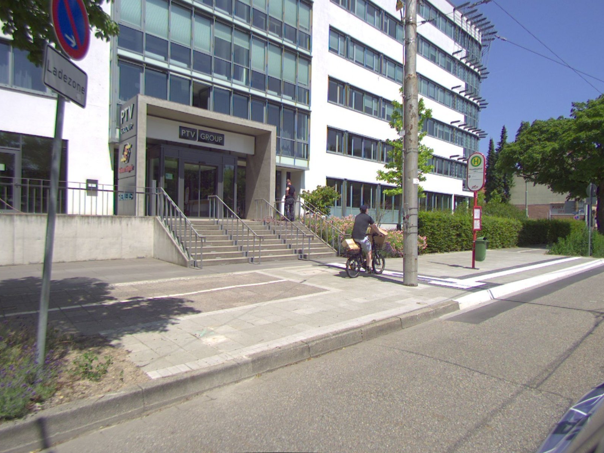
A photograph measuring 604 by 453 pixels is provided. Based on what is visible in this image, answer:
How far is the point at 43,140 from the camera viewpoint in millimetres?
15058

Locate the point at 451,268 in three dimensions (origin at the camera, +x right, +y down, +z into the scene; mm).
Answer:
(4515, 1212, 11677)

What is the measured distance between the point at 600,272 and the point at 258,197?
467 inches

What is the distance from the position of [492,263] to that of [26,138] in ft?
60.9

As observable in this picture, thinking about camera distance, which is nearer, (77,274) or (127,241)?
(77,274)

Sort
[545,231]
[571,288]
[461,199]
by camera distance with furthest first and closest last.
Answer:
1. [461,199]
2. [545,231]
3. [571,288]

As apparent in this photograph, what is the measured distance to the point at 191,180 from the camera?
18836mm

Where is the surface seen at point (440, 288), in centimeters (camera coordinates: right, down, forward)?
(296, 127, 826)

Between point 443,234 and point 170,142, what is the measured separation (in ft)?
42.3

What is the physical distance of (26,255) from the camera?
9530 mm

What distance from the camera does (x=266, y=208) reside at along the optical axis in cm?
1751

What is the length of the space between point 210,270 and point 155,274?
4.71 ft

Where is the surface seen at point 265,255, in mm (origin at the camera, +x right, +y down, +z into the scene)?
(-1184, 907, 12076)

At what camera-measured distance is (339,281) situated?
28.7 feet

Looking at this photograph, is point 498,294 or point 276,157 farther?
point 276,157

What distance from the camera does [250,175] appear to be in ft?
60.2

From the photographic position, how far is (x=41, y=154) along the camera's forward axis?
57.5ft

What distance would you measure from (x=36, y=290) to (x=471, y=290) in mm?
8488

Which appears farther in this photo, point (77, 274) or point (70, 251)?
point (70, 251)

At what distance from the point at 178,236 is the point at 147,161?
651cm

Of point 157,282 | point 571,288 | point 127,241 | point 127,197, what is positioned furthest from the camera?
point 127,197

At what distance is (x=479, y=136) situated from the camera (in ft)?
132

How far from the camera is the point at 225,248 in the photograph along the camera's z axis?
38.5 feet
